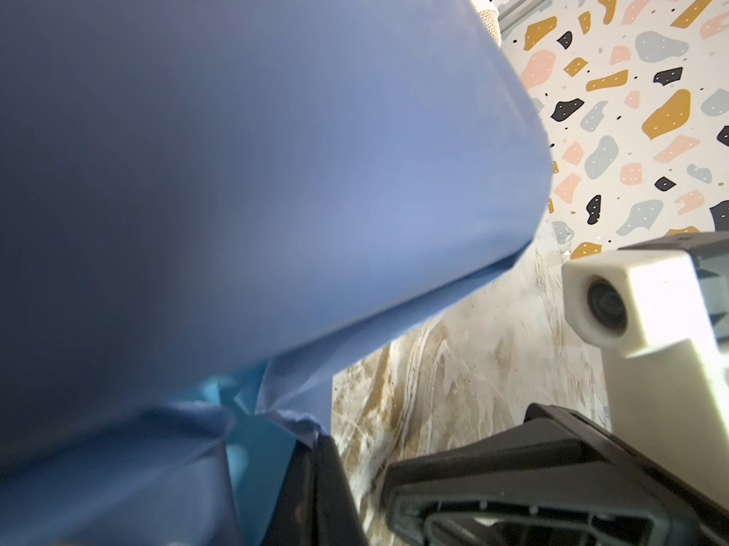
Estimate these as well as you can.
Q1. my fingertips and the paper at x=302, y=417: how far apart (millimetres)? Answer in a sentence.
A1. The distance separating the paper at x=302, y=417 from the fingertips is 12 millimetres.

